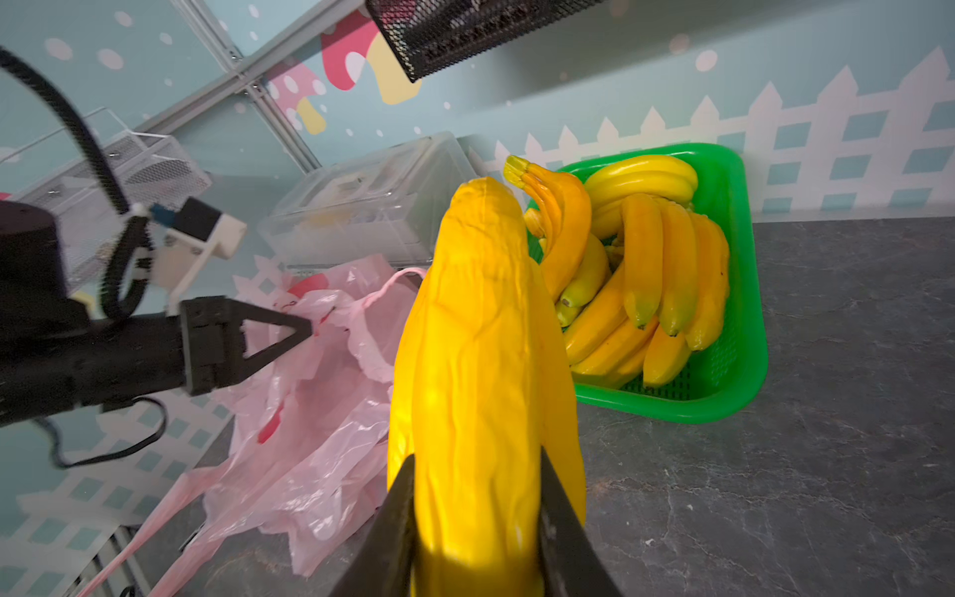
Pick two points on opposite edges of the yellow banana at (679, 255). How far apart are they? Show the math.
Actual span ≈ 13.5 cm
Edges: (678, 332), (680, 205)
Apparent span = √((680 - 678)² + (332 - 205)²) = 127 px
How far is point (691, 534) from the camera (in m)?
0.294
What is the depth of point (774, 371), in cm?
34.7
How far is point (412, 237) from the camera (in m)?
0.492
